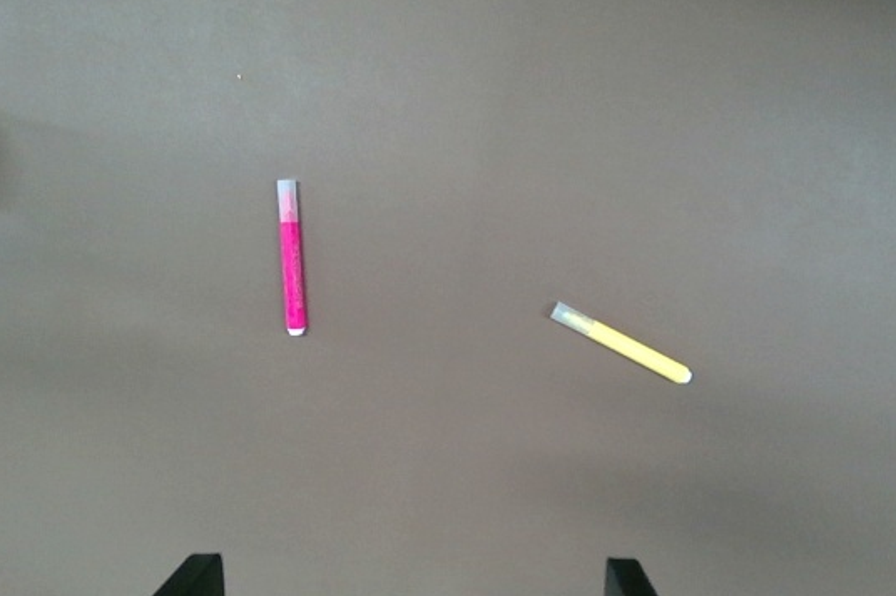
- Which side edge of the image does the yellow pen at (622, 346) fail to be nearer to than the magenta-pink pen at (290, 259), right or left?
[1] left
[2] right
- [1]
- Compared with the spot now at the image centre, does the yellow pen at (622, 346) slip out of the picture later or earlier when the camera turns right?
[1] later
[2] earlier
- [1]
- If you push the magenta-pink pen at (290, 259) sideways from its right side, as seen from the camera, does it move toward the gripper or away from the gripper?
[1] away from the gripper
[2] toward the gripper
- [1]
